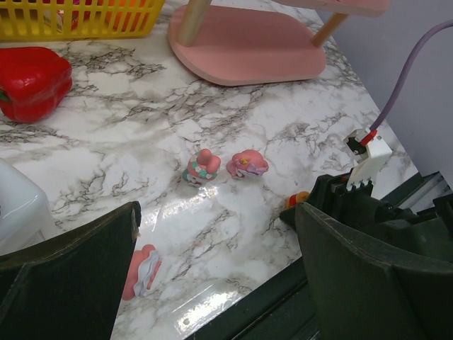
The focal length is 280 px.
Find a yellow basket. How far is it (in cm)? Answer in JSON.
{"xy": [27, 20], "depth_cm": 34.2}
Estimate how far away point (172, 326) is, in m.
0.322
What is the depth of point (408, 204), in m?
0.631
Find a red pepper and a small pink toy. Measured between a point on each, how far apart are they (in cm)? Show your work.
Red pepper: at (35, 76), depth: about 29.8 cm
Small pink toy: at (248, 163), depth: about 39.9 cm
Gap across the image: about 25.5 cm
Depth gap = 39.9 - 29.8 = 10.1 cm
Straight-line distance = sqrt(gap across the image^2 + depth gap^2) = sqrt(25.5^2 + 10.1^2) = 27.4 cm
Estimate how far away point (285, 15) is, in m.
0.653
